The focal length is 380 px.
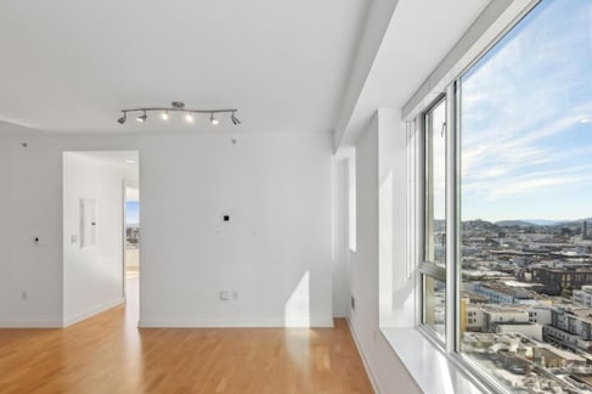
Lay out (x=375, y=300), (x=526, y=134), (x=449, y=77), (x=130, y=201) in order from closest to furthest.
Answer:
(x=526, y=134)
(x=449, y=77)
(x=375, y=300)
(x=130, y=201)

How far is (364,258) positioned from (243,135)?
2.59 meters

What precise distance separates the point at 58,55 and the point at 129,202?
9.31m

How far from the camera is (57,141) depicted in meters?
5.55

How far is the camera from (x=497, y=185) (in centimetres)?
179

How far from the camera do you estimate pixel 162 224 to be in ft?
17.7

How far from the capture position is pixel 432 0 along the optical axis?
1577 millimetres

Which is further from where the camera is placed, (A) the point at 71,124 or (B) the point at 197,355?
(A) the point at 71,124

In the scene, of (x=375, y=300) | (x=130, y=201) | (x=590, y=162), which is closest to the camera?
(x=590, y=162)

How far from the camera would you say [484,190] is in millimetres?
1924

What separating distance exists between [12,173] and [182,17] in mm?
4630

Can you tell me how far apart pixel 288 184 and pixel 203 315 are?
2186mm

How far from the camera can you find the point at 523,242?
1.56 metres

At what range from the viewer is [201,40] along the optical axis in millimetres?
2721

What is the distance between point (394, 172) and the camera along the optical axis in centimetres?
306

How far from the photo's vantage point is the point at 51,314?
17.5 feet

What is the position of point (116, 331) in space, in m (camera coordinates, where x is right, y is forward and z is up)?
(-2.42, 5.06, -1.81)

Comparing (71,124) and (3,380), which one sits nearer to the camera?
(3,380)

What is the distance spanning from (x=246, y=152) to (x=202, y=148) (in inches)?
24.5

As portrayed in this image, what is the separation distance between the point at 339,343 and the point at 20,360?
348 cm

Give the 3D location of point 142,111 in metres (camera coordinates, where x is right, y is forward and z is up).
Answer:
(-1.73, 4.42, 0.96)

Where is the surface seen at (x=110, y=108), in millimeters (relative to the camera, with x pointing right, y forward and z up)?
(-2051, 4318, 961)

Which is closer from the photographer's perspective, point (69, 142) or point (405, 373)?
point (405, 373)
